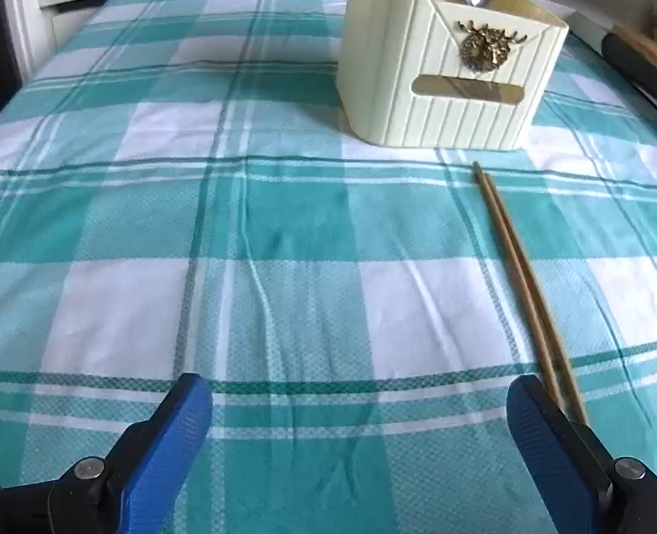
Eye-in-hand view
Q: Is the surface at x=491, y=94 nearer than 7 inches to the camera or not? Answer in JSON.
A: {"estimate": false}
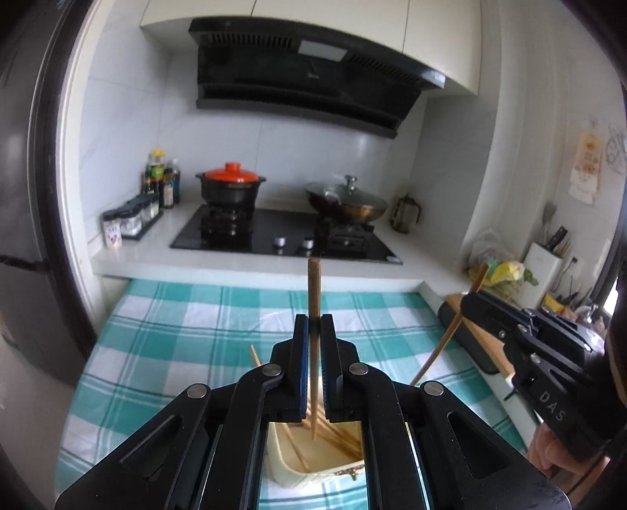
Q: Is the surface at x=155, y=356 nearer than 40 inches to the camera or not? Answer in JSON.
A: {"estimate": true}
